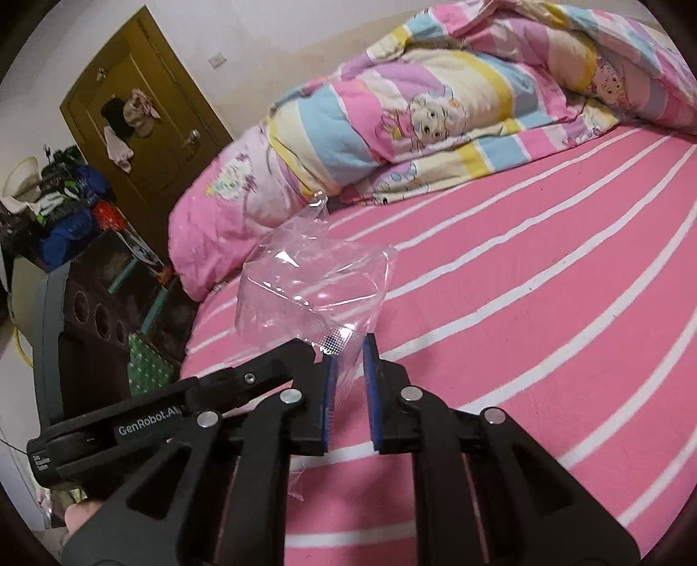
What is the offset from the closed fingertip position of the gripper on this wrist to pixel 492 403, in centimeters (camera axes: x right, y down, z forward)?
(9.0, 4.3, 1.2)

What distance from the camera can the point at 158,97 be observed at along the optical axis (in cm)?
94.3

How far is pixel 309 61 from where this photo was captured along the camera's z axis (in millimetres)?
1069

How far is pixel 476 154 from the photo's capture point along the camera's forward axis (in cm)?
32.3

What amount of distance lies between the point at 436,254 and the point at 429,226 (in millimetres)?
52

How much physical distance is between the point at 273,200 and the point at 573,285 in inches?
16.66

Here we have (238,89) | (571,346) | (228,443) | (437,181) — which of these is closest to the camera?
(228,443)

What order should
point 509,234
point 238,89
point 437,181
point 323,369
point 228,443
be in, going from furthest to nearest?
1. point 238,89
2. point 437,181
3. point 509,234
4. point 323,369
5. point 228,443

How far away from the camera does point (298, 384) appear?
8.8 cm

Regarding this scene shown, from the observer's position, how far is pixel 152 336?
1130 millimetres

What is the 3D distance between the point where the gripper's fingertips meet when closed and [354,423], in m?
0.09

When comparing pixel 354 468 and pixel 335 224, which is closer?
pixel 354 468

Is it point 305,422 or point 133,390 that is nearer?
point 305,422

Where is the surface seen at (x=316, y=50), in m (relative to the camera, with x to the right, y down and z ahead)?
(-0.181, -1.215, 1.034)

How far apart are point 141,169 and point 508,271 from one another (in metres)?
1.82

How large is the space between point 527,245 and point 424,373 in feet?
0.50

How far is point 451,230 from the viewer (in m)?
0.28

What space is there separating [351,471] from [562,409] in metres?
0.14

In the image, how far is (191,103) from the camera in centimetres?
104.1

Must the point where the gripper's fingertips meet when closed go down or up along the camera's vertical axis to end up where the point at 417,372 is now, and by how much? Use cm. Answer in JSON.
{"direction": "down", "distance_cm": 3.1}

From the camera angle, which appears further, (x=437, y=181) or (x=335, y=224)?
(x=335, y=224)

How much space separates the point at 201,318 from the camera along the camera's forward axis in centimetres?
42.5

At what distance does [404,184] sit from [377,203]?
0.05m

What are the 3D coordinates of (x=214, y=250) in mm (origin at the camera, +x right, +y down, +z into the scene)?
(-245, -52, 443)

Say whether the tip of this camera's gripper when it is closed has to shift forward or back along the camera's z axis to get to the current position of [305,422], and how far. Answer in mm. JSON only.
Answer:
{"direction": "back", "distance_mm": 60}

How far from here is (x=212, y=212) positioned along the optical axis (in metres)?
0.43

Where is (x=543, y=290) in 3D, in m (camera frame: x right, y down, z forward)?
(0.154, 0.008, 0.174)
